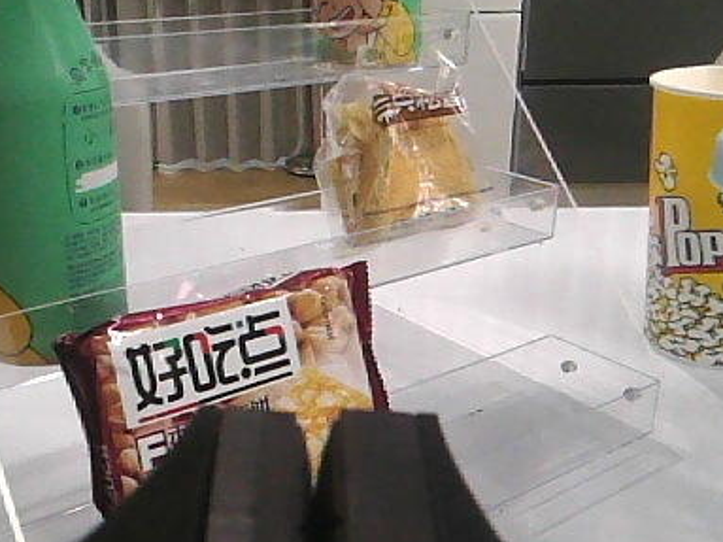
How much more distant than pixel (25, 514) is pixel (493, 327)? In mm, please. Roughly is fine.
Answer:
219 mm
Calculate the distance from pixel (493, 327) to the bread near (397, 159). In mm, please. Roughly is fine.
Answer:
219 mm
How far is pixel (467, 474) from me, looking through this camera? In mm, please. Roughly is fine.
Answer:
485 mm
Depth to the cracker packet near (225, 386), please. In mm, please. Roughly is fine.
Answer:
366 mm
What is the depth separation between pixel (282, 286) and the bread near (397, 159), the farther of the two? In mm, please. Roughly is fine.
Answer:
92 mm
